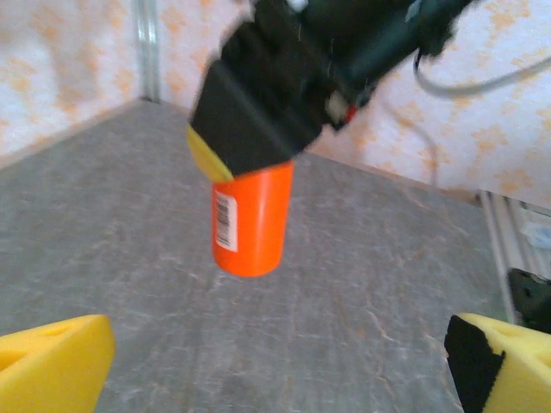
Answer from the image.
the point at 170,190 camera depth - 19.6 inches.
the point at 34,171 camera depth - 19.2 inches.
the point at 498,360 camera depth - 2.8 inches.
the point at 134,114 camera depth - 26.5 inches.
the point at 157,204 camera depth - 18.5 inches.
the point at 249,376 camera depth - 12.0 inches.
